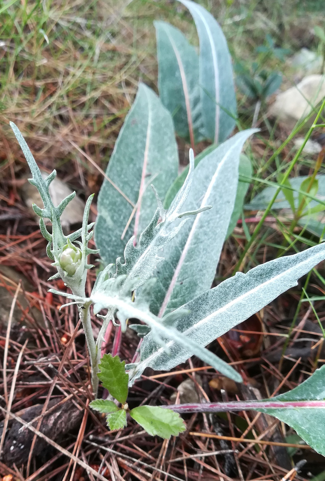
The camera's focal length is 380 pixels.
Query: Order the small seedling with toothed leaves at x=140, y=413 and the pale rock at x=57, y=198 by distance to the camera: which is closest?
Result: The small seedling with toothed leaves is closest.
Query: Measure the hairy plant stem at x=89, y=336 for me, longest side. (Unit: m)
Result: About 0.044m.
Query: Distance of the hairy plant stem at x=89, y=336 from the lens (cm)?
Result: Maybe 15.4cm.
